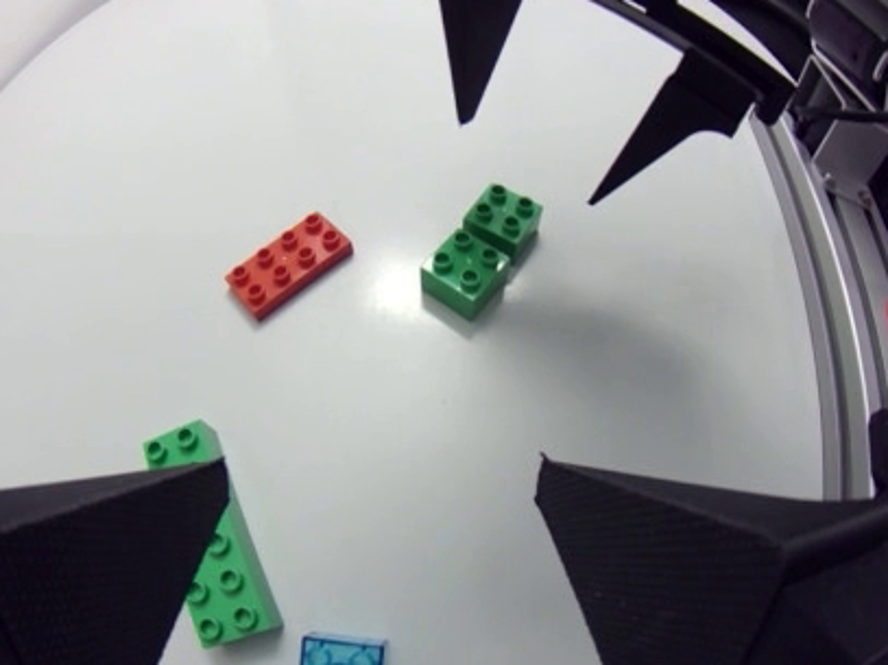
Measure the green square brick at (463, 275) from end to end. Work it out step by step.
Actual size ≈ 3.5 cm
Endpoints: (441, 300), (489, 246)
Size in pixels = √((489 - 441)² + (300 - 246)²) = 72 px
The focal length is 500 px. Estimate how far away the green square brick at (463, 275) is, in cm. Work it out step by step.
Distance = focal length · actual size / size in pixels = 500 · 3.5 / 72 = 24.3 cm
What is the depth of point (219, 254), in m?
0.271
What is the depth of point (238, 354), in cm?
24.0
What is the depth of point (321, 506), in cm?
20.2
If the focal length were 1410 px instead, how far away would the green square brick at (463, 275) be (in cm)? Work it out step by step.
Distance = focal length · actual size / size in pixels = 1410 · 3.5 / 72 = 68.5 cm
